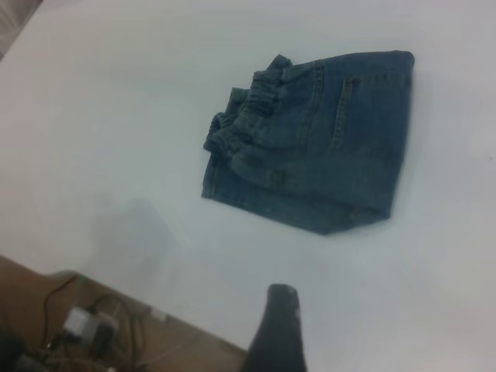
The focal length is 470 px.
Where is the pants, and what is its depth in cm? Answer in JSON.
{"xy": [318, 139], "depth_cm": 62.7}
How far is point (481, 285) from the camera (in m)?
0.52
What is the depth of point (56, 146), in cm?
84.5
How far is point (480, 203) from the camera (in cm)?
55.4
